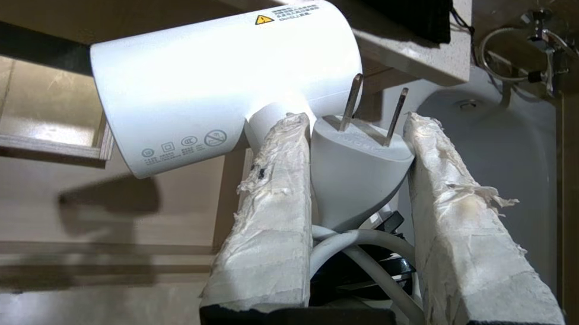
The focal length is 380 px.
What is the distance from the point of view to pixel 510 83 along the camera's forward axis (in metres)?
0.97

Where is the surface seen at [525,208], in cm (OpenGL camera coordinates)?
(69.3, -13.5, -105.6)

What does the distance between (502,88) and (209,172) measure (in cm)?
78.4

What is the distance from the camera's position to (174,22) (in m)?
0.46

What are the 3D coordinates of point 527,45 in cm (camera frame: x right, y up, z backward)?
(61.7, 30.3, -91.6)

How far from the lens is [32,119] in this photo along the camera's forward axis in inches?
38.31

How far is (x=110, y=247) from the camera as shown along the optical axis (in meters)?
0.81

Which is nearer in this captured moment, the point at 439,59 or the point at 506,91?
the point at 439,59

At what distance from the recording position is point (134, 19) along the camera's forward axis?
47.5 centimetres

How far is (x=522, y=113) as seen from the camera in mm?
1008

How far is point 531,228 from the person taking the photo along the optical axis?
1.05 m

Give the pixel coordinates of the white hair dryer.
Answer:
[222, 83]

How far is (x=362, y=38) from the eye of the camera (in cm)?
40.9

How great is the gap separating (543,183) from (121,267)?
1.09m

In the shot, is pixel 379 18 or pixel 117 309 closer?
pixel 379 18

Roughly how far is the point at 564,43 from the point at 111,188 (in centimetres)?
102.1

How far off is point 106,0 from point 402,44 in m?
0.34

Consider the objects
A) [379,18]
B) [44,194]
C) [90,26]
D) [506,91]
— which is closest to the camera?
[379,18]
